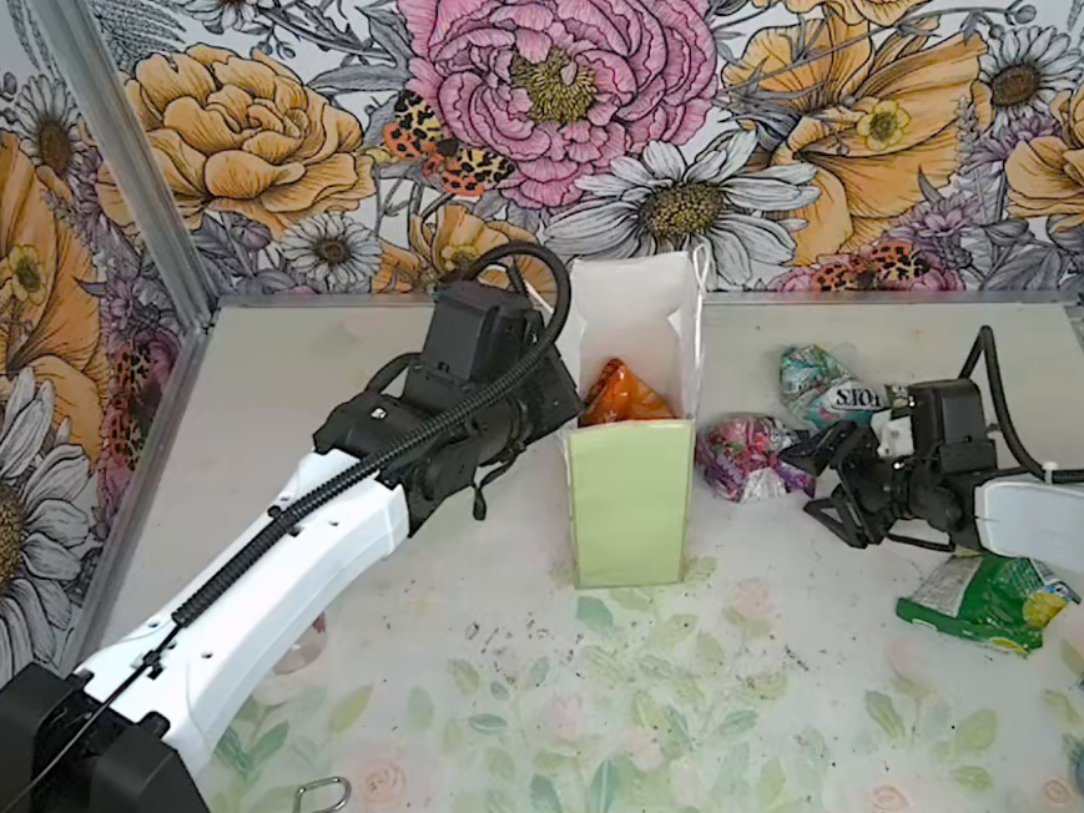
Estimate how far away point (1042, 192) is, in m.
1.160
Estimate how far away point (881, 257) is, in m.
1.245
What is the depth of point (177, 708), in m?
0.433
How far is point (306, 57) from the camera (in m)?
1.013
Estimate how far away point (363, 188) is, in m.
1.141
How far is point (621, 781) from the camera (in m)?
0.853
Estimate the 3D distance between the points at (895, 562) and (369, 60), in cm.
77.4
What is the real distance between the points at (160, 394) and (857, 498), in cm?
86.5
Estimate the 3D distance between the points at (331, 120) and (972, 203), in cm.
77.1
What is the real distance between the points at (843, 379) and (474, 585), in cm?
46.1
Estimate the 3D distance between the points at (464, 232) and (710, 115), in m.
0.346
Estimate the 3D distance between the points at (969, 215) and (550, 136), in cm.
53.0
